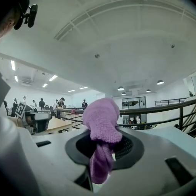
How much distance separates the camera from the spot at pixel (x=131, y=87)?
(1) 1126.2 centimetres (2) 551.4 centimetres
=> (2) 551.4 centimetres
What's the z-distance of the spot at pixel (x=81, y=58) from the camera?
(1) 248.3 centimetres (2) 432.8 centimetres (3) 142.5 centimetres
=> (1) 248.3 centimetres
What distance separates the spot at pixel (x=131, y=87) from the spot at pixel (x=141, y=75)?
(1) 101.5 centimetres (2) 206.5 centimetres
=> (2) 206.5 centimetres
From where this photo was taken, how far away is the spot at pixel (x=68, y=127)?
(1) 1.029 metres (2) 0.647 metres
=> (1) 1.029 metres
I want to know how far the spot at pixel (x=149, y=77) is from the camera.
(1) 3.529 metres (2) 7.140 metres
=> (1) 3.529 metres
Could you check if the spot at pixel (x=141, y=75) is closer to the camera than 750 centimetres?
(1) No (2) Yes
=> (2) Yes
